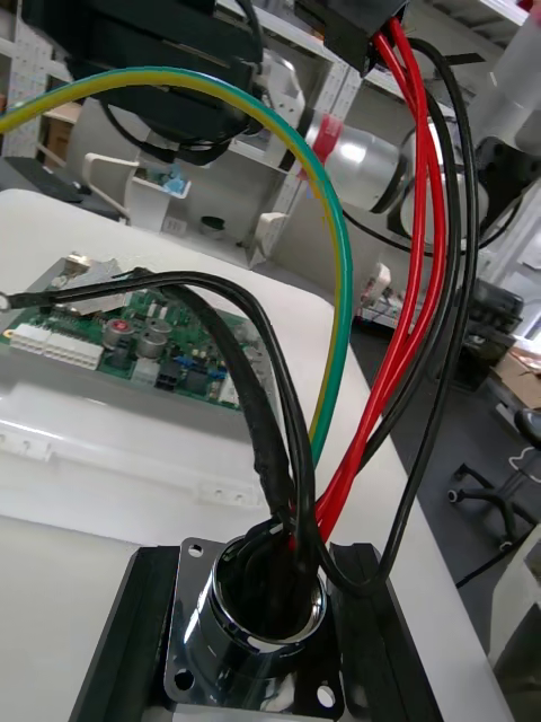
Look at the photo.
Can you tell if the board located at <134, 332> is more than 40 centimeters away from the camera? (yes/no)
No
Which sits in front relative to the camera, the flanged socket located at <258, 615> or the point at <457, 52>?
The flanged socket located at <258, 615>
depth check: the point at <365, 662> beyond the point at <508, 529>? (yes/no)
No
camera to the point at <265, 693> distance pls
Around 8.1 centimeters
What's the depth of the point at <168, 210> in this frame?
Around 261.3 centimeters
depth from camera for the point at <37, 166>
Around 175.3 centimeters
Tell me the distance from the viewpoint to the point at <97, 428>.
Around 27.7 centimeters
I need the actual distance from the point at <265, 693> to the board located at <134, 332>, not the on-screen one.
Around 25.0 centimeters
